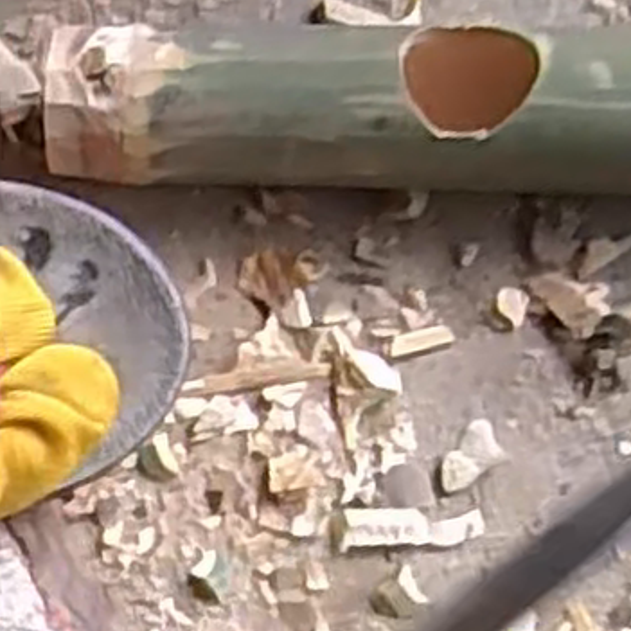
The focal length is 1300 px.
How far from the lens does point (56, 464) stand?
34.1 cm

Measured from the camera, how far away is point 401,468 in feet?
1.459

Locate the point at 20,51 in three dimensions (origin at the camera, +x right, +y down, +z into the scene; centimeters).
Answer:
(-11.0, -9.8, 47.4)

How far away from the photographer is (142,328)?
14.05 inches

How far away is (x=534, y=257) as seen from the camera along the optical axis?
18.10 inches

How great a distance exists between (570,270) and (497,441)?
0.214 ft

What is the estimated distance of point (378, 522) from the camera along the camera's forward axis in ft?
1.440

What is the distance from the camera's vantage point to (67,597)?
35.8 centimetres

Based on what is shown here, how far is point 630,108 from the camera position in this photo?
1.370 ft

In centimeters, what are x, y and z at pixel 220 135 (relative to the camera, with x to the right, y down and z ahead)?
(-3.1, -5.9, 42.2)

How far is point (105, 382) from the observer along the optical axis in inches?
13.56

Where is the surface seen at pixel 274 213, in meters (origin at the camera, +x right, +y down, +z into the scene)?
(-0.015, -0.037, 0.465)

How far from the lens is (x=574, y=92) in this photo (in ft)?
1.372
